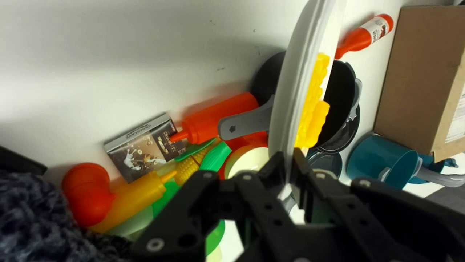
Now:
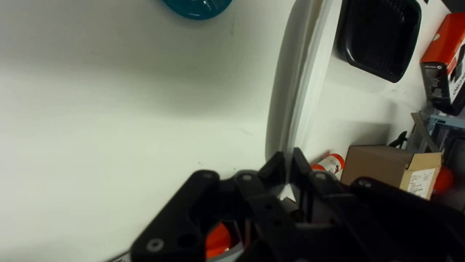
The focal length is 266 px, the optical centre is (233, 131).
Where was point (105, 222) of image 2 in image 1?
[120, 83]
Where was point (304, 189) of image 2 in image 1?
on the gripper
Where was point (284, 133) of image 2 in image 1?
moved
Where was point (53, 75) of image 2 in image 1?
out of view
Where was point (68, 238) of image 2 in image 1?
[87, 97]
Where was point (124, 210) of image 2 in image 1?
[137, 71]
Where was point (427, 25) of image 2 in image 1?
out of view
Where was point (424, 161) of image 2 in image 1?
out of view
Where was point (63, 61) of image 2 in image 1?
out of view
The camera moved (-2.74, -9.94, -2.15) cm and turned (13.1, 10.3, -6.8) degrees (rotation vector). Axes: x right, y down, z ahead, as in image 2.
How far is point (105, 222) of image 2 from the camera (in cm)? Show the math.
In image 1: (120, 83)
Lens distortion: small
Without the rotation = (120, 83) rotated by (-13.1, -10.3, 6.8) degrees = (65, 126)
Shift in y = 126 - 222 = -96 px
Pixels from centre = 126 - 131 = -5 px
Depth = (focal length * move down - pixels from centre * move ahead) / shift = (266 * (-9.94) - (-5) * (-2.15)) / (-96) = (-2644.04 - 10.75) / (-96) = -2654.79 / (-96) = 27.7 cm
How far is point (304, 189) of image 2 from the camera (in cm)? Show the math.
In image 1: it moves with the camera, so can't triangulate
Depth ≈ 13.3 cm
